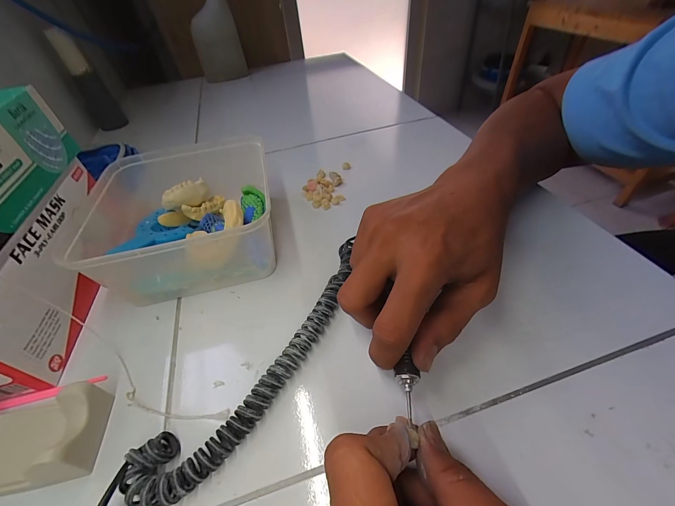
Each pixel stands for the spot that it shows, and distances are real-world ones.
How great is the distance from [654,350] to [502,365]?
10.4 centimetres

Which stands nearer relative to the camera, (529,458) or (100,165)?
(529,458)

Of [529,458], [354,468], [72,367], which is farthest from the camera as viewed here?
[72,367]

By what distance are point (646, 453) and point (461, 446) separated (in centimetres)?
10.1

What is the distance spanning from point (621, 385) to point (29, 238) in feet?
1.404

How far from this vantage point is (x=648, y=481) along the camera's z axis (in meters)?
0.156

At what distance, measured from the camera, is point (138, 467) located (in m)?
0.167

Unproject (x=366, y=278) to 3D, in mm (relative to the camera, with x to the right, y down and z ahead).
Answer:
(19, 16, 189)

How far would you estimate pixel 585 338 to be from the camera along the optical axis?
0.212 m

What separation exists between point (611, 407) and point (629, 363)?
0.039m

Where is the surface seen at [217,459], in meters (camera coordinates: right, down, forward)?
(-0.071, 0.122, 0.172)

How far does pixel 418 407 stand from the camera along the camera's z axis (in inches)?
7.43

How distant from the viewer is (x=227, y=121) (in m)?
0.876

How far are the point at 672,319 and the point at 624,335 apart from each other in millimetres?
41

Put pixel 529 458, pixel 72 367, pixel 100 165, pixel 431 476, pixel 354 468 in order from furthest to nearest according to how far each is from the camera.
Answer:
pixel 100 165 → pixel 72 367 → pixel 529 458 → pixel 431 476 → pixel 354 468

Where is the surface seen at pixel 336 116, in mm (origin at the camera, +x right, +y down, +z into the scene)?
(-2, -446, 946)

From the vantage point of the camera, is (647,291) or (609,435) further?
(647,291)

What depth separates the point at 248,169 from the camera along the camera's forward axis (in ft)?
1.171

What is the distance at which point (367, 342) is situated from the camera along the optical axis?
21.8 centimetres

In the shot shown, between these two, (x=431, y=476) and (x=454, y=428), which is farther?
(x=454, y=428)

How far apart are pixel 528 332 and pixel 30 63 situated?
734 mm

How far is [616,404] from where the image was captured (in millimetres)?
181

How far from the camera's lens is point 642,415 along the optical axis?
17.6 cm
